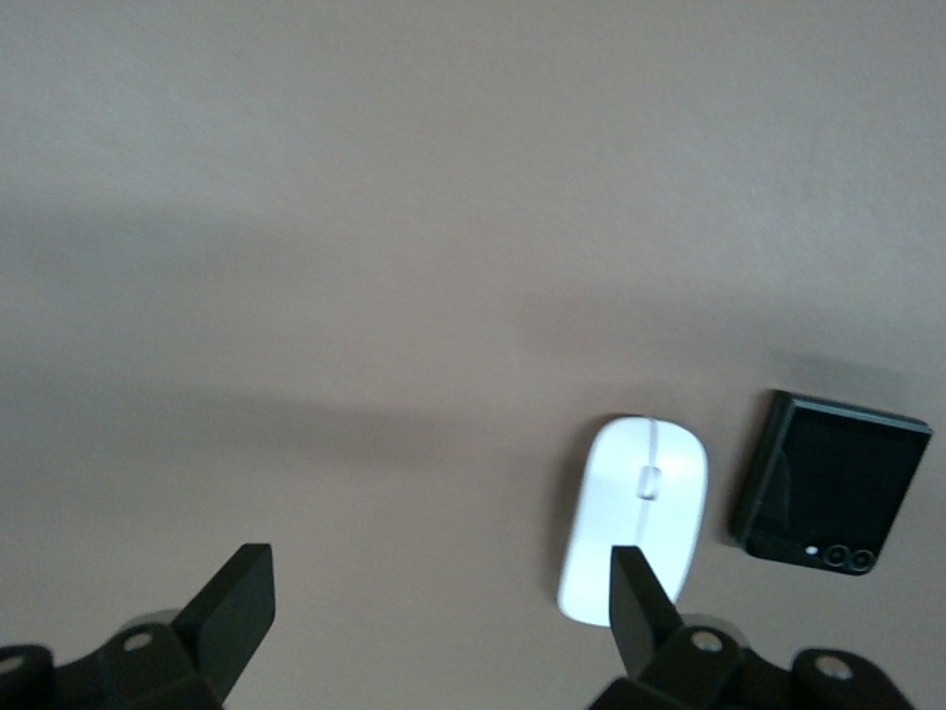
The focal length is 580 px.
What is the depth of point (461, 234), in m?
0.254
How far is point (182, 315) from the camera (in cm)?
25.8
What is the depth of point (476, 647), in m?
0.301
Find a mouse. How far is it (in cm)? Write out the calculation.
Position in the image: (636, 515)
Endpoints: (575, 511), (696, 538)
Size in the image = √((696 - 575)² + (538 - 511)²) = 124 px
Real size ≈ 5.9 cm
Distance = focal length · real size / size in the image = 580 · 5.9 / 124 = 27.6 cm
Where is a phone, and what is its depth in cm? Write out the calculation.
Position in the image: (831, 478)
Endpoints: (801, 566), (854, 406)
Size in the image = √((854 - 801)² + (566 - 406)²) = 169 px
Real size ≈ 8.5 cm
Distance = focal length · real size / size in the image = 580 · 8.5 / 169 = 29.2 cm
